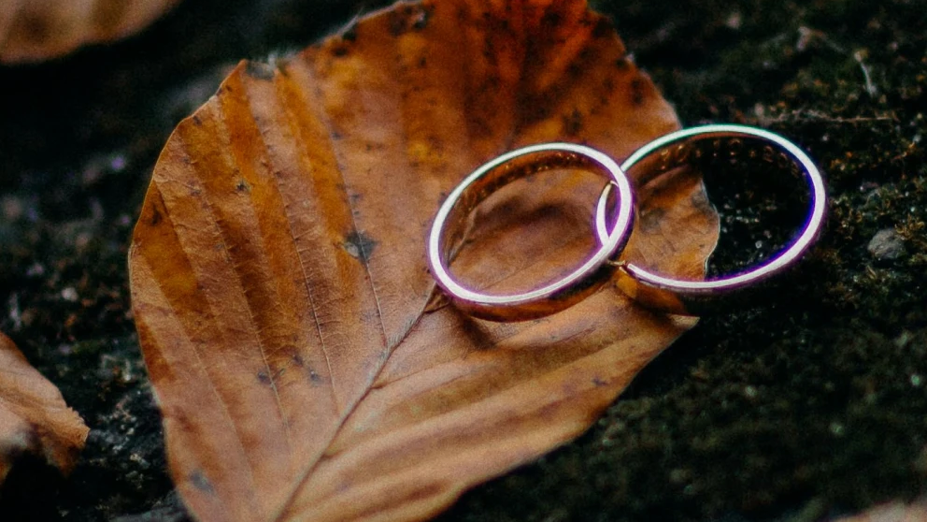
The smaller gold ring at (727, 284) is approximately 0.9 inches in width.
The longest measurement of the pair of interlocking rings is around 1.5 inches.
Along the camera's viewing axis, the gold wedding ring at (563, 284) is 6.3 inches out.
